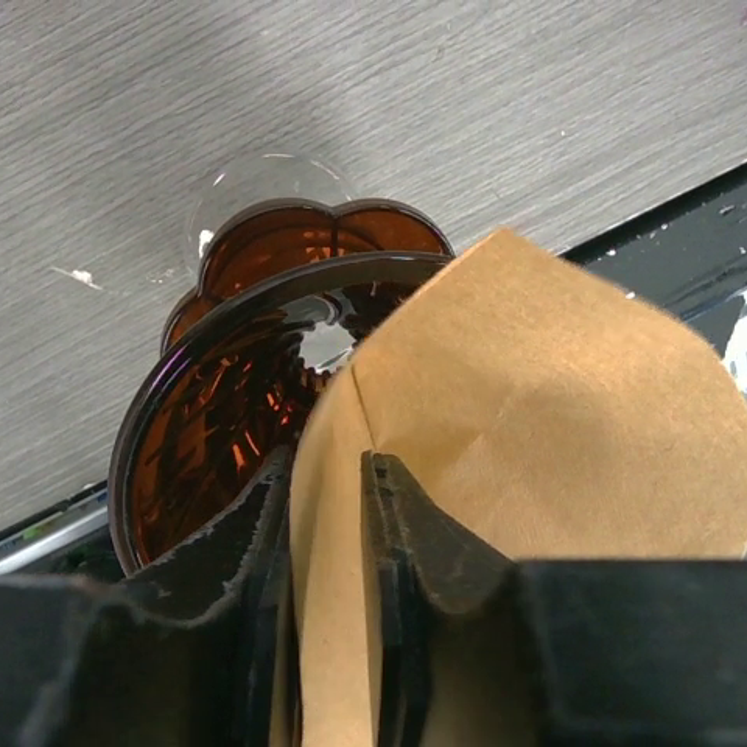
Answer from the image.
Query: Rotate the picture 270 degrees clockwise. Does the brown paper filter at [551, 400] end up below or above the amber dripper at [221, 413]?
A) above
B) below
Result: A
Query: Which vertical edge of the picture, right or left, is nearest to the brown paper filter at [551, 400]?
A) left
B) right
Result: B
